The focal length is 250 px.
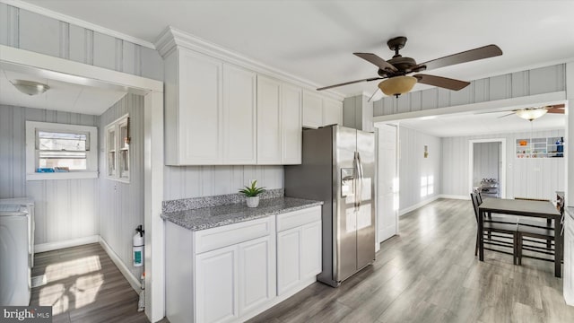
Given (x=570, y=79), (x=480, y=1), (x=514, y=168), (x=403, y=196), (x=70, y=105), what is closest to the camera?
(x=480, y=1)

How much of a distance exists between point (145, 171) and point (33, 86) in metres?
1.90

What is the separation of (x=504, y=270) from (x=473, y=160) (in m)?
7.36

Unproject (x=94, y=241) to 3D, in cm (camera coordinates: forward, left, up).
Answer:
(458, 351, -147)

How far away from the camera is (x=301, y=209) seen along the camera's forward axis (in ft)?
9.13

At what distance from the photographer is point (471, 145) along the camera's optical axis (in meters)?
9.06

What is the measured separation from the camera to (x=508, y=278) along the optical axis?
10.1 ft

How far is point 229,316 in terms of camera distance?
6.91 ft

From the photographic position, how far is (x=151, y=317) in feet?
7.48

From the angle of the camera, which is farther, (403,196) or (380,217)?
(403,196)

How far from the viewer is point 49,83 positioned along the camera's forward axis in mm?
2971

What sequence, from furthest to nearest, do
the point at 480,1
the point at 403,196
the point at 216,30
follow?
the point at 403,196 → the point at 216,30 → the point at 480,1

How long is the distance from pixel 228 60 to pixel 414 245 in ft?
13.6

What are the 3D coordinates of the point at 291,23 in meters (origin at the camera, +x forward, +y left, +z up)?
(2.01, -0.03, 1.10)

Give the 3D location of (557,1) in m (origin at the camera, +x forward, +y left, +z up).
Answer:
(1.69, -1.82, 1.08)

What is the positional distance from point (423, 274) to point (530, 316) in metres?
1.01

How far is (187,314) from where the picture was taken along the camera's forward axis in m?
1.98

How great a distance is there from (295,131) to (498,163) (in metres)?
10.7

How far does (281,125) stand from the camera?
3047 mm

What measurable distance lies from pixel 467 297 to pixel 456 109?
222cm

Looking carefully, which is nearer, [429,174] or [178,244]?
[178,244]

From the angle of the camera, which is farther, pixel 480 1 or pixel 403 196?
pixel 403 196

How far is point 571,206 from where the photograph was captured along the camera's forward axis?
2543 millimetres
